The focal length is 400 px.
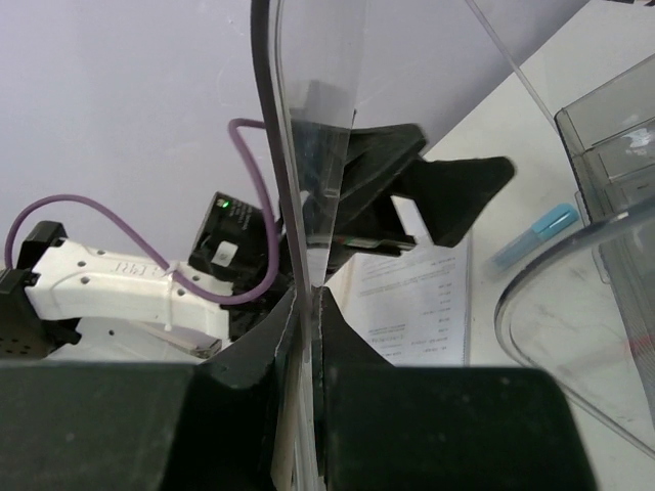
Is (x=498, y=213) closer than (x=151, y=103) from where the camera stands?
Yes

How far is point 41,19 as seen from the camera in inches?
20.35

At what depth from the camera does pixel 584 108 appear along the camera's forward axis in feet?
1.607

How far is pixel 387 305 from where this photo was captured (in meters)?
0.582

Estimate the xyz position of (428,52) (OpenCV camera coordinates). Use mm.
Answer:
(160, -316, 632)

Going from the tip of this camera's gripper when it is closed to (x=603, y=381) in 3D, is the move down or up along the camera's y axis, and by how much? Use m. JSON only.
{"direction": "down", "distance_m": 0.094}

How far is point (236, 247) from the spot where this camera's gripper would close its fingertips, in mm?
179

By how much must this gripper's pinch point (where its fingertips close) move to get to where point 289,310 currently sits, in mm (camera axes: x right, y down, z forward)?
(-5, 0, -33)

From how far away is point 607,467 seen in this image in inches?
12.10

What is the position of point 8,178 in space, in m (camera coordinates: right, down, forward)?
(-0.515, -0.118, 0.639)

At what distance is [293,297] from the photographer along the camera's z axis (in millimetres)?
129

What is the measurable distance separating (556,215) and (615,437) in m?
0.222

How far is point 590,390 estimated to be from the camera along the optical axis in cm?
34.0

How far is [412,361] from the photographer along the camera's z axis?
1.625 feet

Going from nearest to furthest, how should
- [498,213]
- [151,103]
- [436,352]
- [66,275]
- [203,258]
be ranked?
[203,258] → [66,275] → [436,352] → [498,213] → [151,103]

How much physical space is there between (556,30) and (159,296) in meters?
0.707

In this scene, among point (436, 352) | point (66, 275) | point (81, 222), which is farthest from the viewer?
point (81, 222)

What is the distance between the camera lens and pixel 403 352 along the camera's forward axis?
20.24 inches

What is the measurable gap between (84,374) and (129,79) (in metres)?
0.667

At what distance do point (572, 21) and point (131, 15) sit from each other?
0.634m

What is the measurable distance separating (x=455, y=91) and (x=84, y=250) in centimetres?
60.4

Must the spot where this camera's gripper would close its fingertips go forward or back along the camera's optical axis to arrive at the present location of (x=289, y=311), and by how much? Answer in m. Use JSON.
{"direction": "back", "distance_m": 0.034}

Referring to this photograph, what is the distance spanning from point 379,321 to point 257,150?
1.150 ft

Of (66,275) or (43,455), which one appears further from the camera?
(66,275)

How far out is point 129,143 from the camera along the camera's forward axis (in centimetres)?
64.1

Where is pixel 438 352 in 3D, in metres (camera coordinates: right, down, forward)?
(0.131, 0.120, 0.475)

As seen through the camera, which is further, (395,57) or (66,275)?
(395,57)
